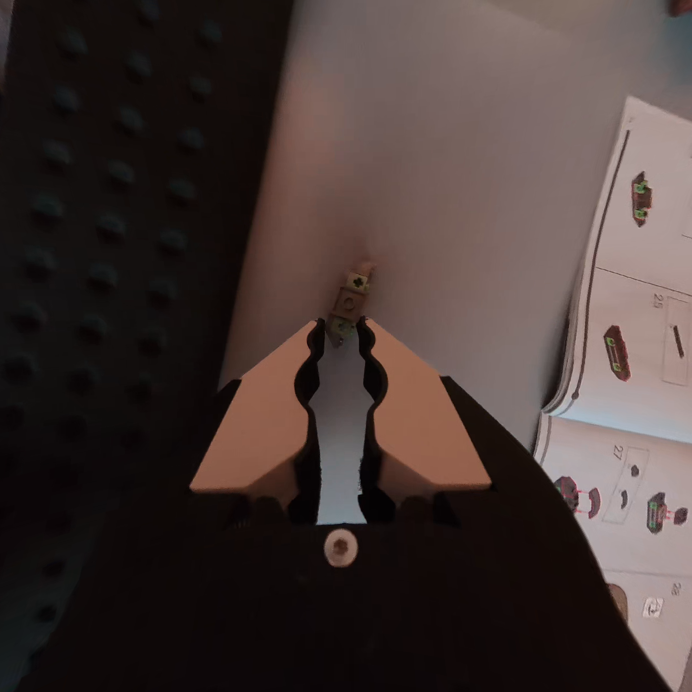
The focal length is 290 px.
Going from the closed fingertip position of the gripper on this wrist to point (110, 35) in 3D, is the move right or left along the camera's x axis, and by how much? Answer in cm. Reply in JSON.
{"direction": "left", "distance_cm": 9.1}

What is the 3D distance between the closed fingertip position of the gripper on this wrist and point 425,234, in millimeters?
68

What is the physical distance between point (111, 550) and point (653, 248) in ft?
0.943

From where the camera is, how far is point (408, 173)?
0.517ft

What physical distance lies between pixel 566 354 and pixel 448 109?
0.510ft

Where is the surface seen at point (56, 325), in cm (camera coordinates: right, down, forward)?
(-12.1, -0.8, 12.1)

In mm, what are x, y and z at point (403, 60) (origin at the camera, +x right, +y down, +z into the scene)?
(30, -149, 152)

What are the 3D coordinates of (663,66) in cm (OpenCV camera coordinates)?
(18.9, -16.6, 17.3)

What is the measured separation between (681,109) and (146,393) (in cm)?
34.0

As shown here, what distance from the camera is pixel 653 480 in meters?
0.198

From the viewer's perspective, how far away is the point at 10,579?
0.128 m

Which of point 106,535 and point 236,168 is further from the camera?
point 236,168

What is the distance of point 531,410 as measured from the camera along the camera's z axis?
7.19 inches

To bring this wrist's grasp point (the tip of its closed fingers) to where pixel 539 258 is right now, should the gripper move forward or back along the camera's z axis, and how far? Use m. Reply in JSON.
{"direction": "forward", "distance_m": 0.020}

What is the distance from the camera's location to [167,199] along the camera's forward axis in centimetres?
12.3

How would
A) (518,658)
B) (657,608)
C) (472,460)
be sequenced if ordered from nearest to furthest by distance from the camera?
1. (518,658)
2. (472,460)
3. (657,608)

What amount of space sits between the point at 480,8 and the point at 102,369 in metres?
0.261

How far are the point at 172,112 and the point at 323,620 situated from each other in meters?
0.171

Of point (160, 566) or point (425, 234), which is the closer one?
point (160, 566)

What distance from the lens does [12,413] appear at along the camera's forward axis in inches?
4.80

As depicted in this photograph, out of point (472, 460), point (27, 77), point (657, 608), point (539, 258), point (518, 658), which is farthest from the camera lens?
point (657, 608)

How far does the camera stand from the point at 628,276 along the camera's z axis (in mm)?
181

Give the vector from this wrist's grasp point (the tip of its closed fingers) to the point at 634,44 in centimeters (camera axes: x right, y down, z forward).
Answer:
(17.0, -16.2, 1.6)

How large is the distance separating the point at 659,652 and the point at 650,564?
76 mm

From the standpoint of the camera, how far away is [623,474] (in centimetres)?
19.4

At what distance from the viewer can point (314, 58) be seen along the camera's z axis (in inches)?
5.72

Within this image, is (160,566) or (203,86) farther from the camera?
(203,86)
